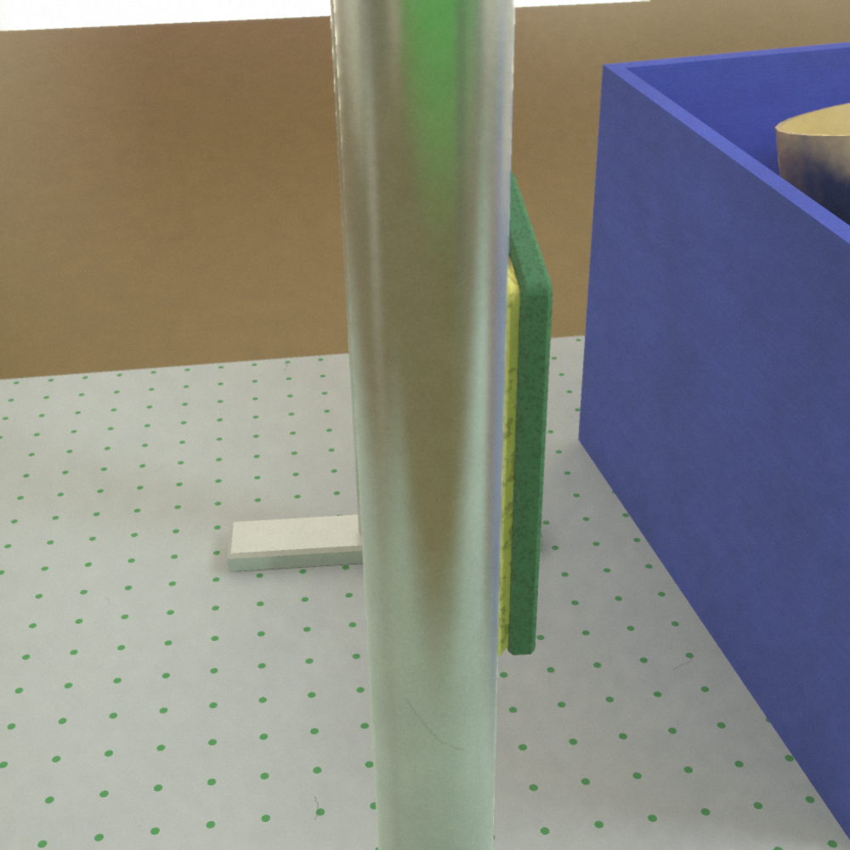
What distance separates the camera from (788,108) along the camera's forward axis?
62.0 cm

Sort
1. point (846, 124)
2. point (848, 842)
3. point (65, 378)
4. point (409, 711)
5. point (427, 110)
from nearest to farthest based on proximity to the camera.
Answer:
1. point (427, 110)
2. point (409, 711)
3. point (848, 842)
4. point (846, 124)
5. point (65, 378)

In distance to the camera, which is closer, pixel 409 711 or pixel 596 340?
pixel 409 711

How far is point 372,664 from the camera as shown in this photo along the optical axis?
245 millimetres

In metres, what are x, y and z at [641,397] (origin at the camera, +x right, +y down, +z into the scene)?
(0.109, -0.014, 0.605)

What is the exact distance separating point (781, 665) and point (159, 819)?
262 mm

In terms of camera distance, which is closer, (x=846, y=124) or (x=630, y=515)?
(x=846, y=124)

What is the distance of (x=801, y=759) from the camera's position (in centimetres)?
49.5

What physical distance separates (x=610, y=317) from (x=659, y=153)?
4.31 inches

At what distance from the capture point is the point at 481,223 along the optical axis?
0.19 metres

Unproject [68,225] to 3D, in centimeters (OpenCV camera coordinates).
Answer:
(-89.5, -50.0, 301.8)

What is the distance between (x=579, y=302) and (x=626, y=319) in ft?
6.69

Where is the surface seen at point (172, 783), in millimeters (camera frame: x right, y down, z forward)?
(-104, 148, 495)

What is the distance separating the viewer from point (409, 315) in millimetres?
194

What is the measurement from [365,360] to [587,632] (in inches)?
15.34

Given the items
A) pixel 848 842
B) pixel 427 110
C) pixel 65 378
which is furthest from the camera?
pixel 65 378

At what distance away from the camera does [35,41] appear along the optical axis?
177.24 inches

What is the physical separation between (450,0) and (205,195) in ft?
10.22

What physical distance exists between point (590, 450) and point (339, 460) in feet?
0.47

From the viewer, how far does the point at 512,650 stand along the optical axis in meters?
0.27

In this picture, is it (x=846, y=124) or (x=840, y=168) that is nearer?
(x=840, y=168)

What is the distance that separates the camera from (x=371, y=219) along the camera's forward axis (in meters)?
0.19

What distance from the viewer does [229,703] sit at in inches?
20.97
